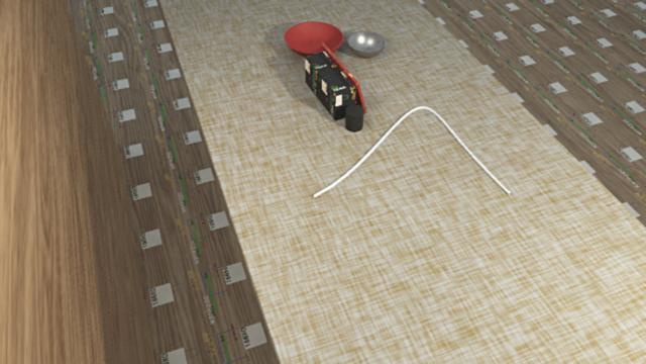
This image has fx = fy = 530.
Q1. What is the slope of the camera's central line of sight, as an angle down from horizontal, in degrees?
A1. approximately 47 degrees

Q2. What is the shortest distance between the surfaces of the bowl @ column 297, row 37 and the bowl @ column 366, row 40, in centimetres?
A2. approximately 0.8 centimeters

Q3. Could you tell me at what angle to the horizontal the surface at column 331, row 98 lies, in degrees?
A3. approximately 90 degrees

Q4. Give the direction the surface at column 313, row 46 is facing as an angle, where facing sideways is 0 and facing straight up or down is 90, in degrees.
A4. approximately 90 degrees

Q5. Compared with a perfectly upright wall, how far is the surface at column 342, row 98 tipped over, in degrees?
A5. approximately 1 degree

